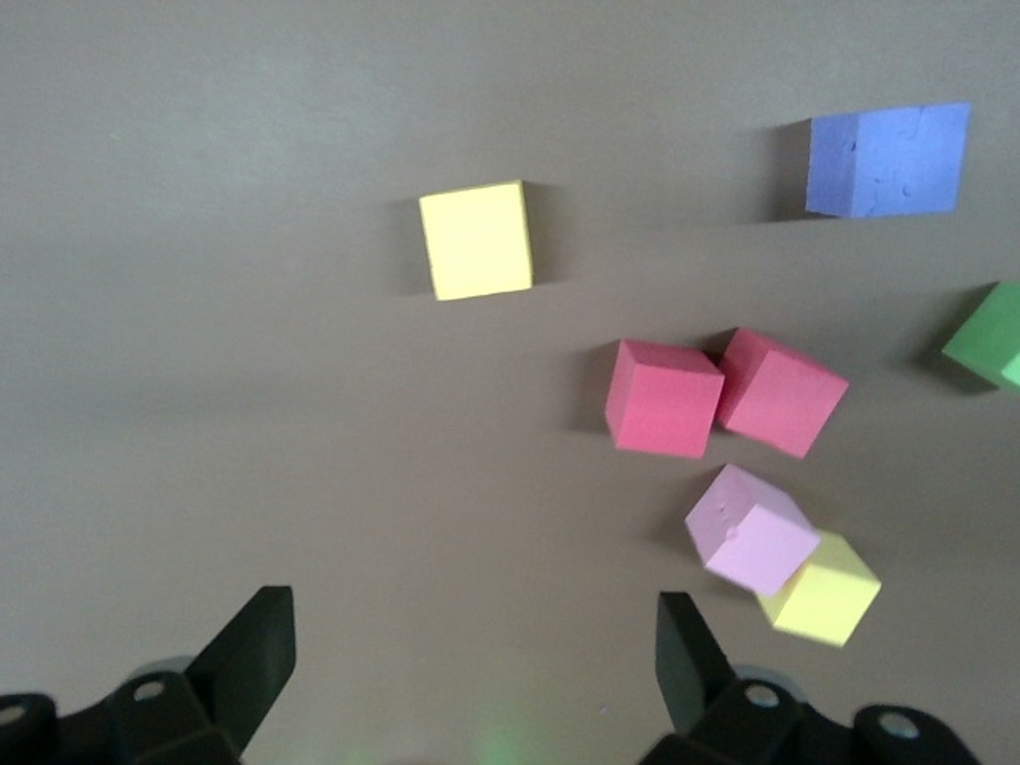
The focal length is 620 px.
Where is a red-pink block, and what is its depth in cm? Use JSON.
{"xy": [781, 394], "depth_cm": 40.2}
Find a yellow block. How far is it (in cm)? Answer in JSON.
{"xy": [475, 227], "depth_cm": 37.1}
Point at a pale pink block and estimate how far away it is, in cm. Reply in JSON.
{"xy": [753, 534], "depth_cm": 43.7}
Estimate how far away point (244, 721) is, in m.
0.13
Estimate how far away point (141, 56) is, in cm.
39.4
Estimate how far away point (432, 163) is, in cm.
41.4
